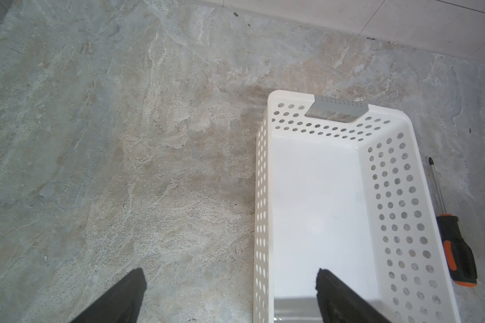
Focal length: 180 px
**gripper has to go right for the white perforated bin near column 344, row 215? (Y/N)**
Y

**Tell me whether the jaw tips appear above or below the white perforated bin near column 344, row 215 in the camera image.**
below

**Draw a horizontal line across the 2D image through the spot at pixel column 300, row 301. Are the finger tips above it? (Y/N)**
Y

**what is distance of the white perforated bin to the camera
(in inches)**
11.4

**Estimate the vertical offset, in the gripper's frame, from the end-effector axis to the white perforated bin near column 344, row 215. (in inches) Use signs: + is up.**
-3.9

